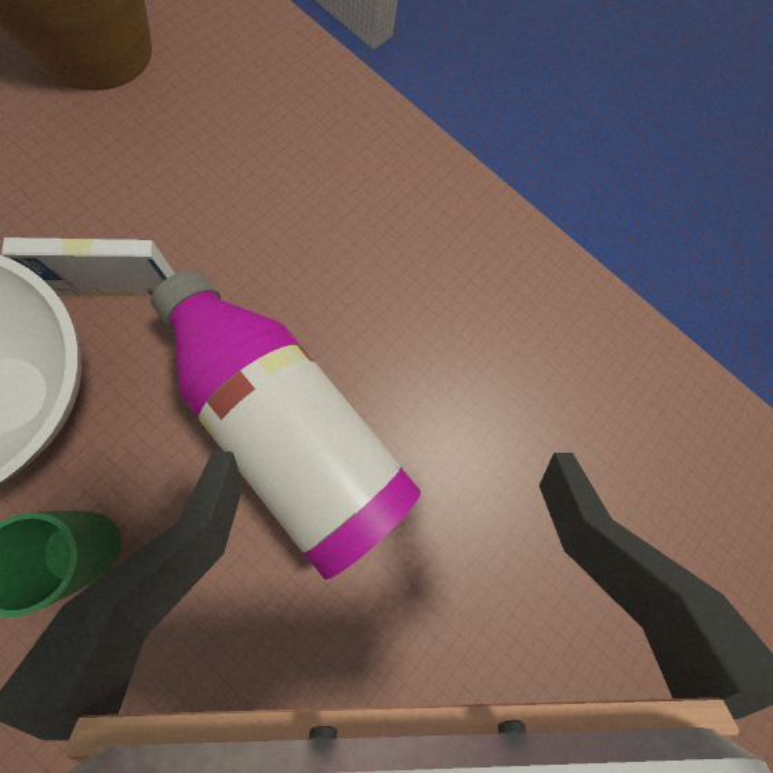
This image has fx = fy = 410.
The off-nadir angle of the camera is 16 deg.
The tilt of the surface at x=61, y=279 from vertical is 0 deg.
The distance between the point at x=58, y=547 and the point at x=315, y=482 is 137 millimetres.
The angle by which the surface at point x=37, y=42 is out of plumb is 11 deg.
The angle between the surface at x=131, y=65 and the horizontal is 77 deg.
